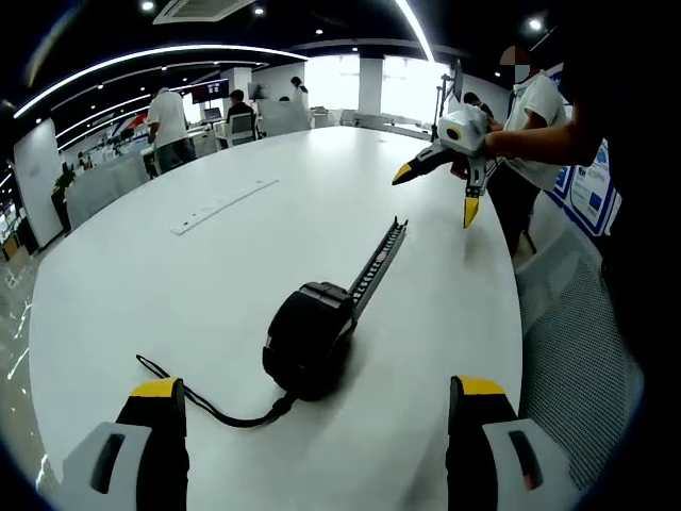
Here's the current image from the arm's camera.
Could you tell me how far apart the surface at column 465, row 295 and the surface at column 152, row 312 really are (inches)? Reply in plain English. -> About 16.5 inches apart.
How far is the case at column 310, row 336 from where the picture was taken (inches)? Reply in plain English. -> The case at column 310, row 336 sits about 5.3 inches away.
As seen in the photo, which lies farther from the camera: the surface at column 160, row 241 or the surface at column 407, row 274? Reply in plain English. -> The farther one is the surface at column 160, row 241.
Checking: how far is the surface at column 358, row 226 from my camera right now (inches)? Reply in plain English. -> That's 15.0 inches.
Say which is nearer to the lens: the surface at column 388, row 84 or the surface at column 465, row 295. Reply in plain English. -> Closer: the surface at column 465, row 295
